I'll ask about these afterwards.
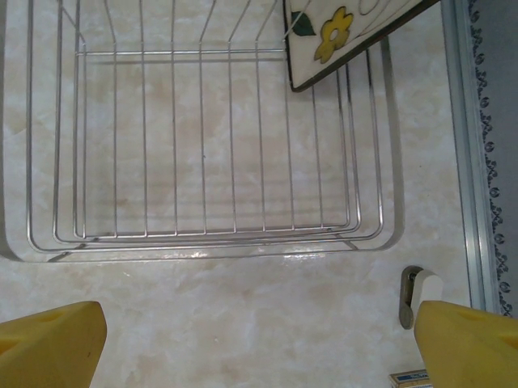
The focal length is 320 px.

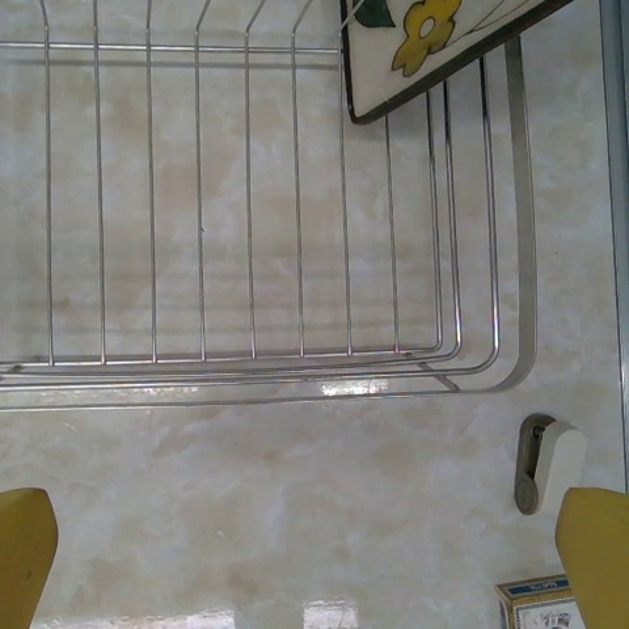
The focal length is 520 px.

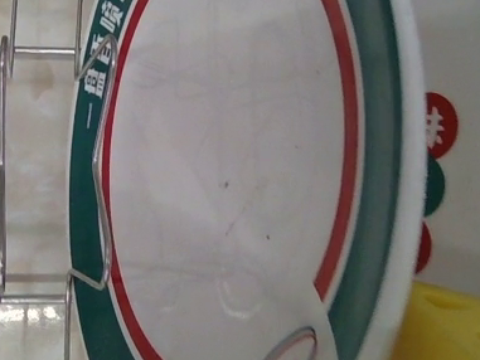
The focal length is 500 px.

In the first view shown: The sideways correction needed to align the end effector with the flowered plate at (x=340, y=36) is 7 cm to the right.
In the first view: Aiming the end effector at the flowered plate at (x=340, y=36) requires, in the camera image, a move up.
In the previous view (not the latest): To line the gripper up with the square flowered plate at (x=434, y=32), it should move 7 cm to the right and 9 cm up.
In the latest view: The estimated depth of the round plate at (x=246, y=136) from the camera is 12 cm.
